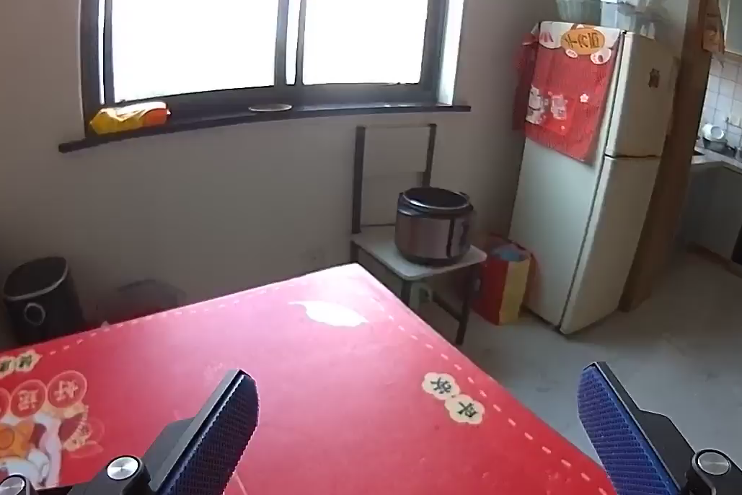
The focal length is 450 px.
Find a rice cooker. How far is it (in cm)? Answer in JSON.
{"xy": [433, 227], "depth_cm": 147.6}
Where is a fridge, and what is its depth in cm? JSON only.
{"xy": [602, 184], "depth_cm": 163.6}
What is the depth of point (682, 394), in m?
1.604
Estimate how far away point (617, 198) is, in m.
1.710
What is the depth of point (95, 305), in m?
1.171
